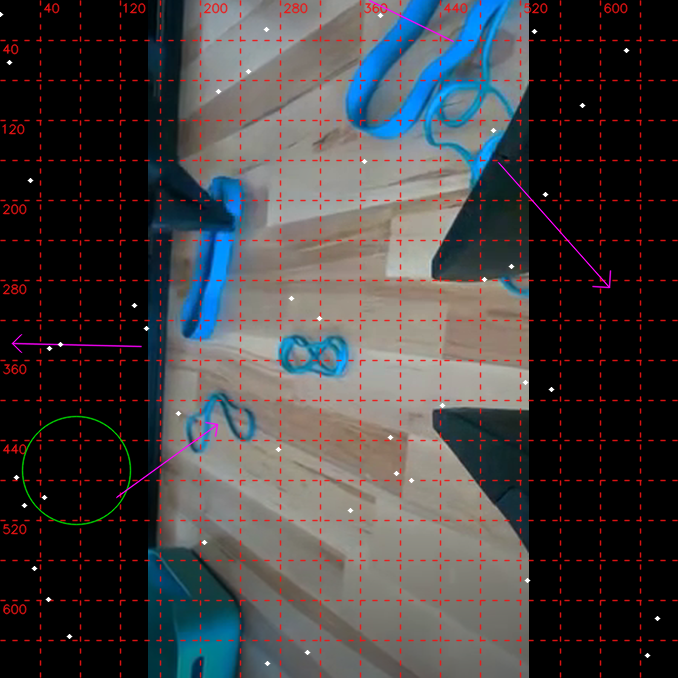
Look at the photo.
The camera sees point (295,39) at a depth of 38.9 cm.
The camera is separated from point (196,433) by 49.6 cm.
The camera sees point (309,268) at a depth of 35.9 cm.
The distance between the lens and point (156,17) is 58.5 cm.
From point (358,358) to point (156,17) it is 50.0 cm.
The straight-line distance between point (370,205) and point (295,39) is 16.7 cm.
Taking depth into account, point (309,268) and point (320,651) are 26.7 cm apart.
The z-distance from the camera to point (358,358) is 31.3 cm.
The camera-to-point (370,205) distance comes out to 31.3 cm.
